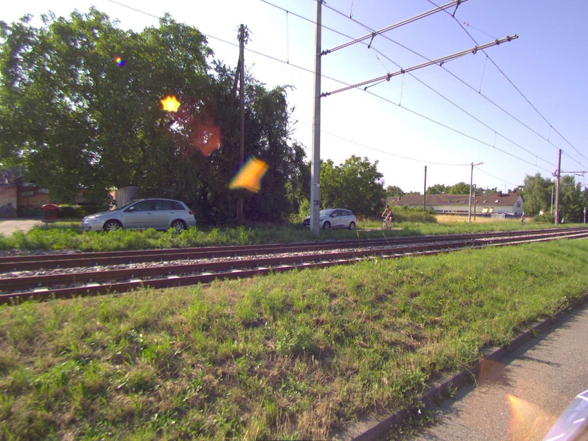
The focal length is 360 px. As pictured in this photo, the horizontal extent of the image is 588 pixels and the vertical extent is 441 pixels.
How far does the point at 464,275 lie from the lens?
6316mm

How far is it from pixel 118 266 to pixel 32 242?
3450mm

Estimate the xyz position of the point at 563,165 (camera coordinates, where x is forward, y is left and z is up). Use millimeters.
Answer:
(50563, -37602, 7412)

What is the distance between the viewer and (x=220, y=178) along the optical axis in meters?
21.6

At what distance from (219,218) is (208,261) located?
13716mm

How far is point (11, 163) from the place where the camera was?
23865mm

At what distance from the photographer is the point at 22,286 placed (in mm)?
5180

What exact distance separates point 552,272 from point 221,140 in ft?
55.4

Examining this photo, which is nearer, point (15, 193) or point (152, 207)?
point (152, 207)

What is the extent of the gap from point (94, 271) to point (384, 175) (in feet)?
143

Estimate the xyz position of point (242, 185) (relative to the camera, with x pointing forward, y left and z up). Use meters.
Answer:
(21.67, 3.05, 2.01)

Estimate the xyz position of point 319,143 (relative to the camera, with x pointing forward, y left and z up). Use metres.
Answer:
(15.26, -1.08, 3.10)

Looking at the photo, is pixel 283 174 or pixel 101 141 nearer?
pixel 101 141

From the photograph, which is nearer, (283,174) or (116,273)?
(116,273)

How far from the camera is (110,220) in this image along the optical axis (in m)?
14.9

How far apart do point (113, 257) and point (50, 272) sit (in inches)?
98.1

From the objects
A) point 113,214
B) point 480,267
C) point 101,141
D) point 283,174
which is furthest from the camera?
point 283,174

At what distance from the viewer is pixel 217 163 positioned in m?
20.0

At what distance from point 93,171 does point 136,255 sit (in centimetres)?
1459

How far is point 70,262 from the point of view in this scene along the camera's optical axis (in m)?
7.03

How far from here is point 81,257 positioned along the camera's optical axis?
27.8 ft

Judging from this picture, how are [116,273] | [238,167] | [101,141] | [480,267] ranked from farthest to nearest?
[238,167]
[101,141]
[480,267]
[116,273]

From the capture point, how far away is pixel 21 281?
5238 mm
